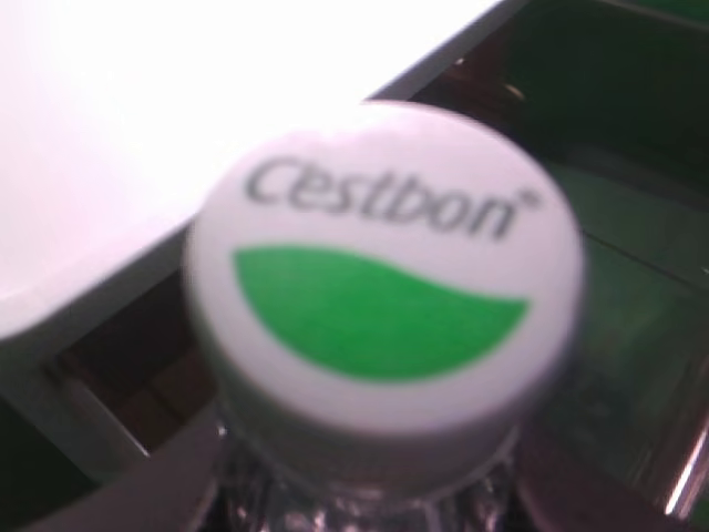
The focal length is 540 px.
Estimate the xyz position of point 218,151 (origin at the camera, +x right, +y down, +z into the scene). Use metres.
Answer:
(-0.050, -0.036, 0.201)

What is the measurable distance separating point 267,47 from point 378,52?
0.167 feet

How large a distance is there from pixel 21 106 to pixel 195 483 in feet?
0.685

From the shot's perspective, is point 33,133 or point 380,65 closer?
point 33,133

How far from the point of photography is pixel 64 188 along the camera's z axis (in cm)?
18.9

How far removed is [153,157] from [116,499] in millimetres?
153

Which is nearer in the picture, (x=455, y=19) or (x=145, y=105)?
(x=145, y=105)

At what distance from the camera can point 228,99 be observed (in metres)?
0.224

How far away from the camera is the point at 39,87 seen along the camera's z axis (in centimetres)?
23.2

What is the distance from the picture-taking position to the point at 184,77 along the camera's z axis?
0.235m

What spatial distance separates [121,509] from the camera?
64 mm

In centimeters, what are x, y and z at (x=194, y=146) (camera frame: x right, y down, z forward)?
(-5.9, -3.8, 20.3)

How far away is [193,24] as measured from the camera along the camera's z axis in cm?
26.6

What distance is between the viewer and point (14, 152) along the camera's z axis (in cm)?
20.2

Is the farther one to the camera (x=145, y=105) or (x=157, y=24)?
(x=157, y=24)

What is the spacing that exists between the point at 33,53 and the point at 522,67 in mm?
280

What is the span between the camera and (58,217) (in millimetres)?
180
